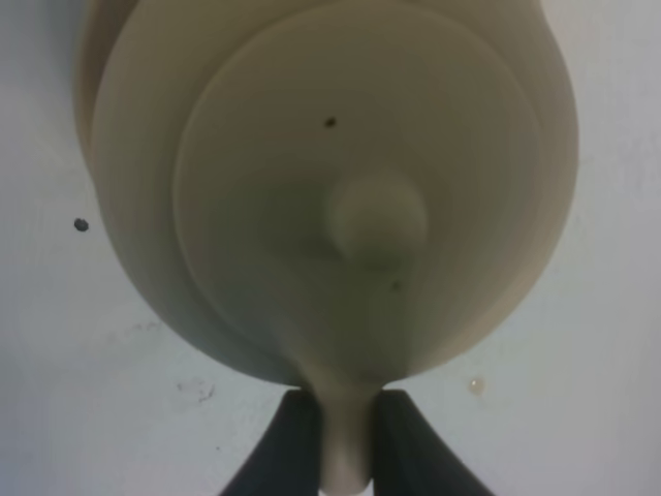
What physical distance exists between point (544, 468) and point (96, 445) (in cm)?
16.1

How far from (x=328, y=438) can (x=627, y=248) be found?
0.128 metres

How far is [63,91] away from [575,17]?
12.3 centimetres

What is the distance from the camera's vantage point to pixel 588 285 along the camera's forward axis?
0.647 ft

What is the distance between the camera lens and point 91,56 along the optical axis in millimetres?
142

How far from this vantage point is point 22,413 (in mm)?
194

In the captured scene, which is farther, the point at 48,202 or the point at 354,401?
the point at 48,202

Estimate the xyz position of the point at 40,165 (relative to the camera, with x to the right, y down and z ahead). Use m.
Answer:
(-0.071, -0.020, 0.156)

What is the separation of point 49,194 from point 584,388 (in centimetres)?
18.1

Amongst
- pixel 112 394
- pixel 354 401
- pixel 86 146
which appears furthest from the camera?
pixel 112 394

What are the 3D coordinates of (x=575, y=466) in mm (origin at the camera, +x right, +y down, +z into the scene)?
(93, 84, 240)

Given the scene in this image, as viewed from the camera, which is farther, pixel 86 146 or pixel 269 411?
pixel 269 411

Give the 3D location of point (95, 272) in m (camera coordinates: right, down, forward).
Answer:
(-0.064, 0.007, 0.173)

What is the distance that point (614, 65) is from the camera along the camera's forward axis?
162 mm

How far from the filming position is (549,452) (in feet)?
0.769

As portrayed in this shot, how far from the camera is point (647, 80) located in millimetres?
165

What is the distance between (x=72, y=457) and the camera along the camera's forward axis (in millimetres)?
205

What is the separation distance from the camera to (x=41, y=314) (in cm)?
17.7

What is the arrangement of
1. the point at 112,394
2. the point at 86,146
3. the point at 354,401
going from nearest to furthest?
the point at 354,401
the point at 86,146
the point at 112,394

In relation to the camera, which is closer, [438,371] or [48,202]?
[48,202]

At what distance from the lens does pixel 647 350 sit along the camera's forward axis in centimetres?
21.5

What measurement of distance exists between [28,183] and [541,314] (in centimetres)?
15.3

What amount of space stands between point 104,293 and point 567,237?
13.4 centimetres
